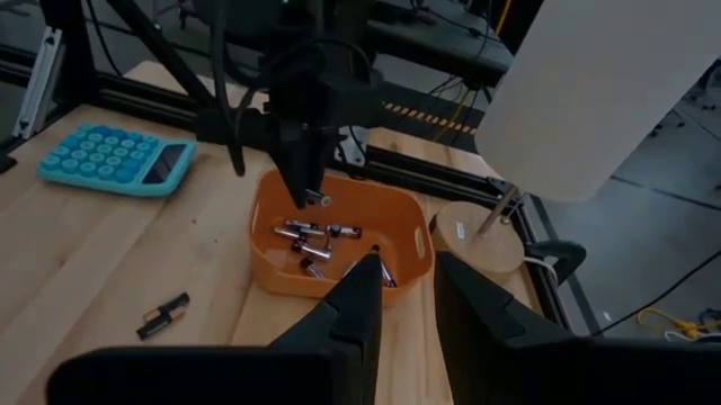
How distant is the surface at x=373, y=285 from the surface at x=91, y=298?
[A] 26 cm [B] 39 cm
[B] 39 cm

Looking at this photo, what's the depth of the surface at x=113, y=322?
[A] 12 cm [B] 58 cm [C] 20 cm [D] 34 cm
[D] 34 cm

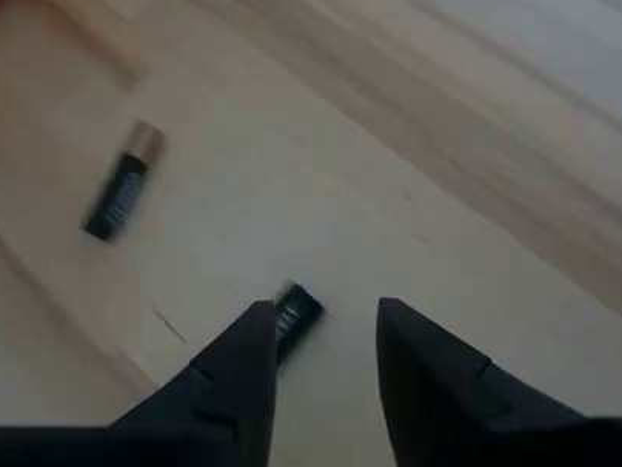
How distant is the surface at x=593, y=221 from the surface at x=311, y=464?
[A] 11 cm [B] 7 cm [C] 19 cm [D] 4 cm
[A] 11 cm

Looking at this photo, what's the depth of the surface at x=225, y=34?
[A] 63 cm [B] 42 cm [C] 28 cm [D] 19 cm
[D] 19 cm

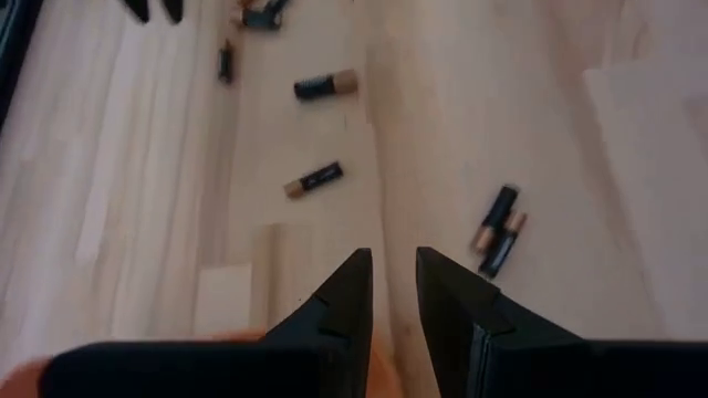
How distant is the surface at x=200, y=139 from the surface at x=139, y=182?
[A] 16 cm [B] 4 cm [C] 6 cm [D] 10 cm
[C] 6 cm

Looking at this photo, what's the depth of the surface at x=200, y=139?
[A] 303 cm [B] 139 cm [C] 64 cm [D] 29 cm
[D] 29 cm

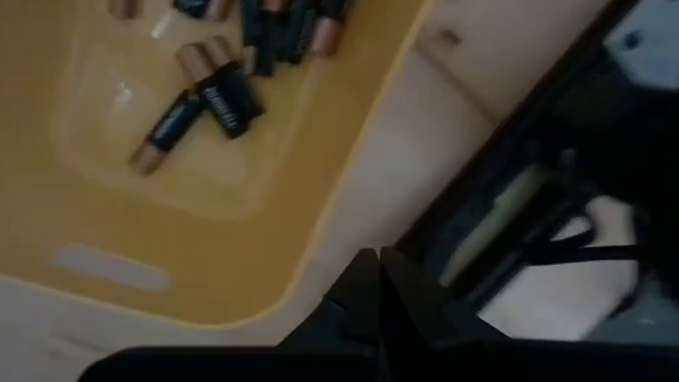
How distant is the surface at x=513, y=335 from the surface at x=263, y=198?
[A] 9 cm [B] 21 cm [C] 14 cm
[B] 21 cm

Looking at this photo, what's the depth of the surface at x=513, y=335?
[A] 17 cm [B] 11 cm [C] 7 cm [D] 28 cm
[D] 28 cm

